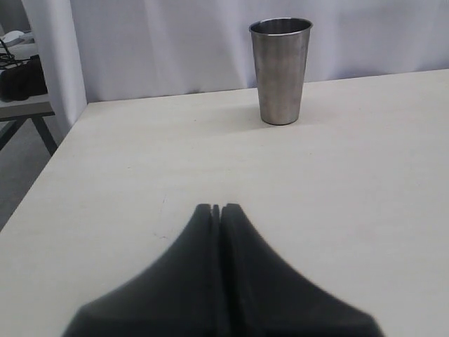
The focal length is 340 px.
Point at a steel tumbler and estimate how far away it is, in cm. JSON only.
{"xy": [281, 70], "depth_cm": 50.7}
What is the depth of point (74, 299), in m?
0.332
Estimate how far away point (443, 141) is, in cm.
47.6
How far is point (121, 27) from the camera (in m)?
0.637
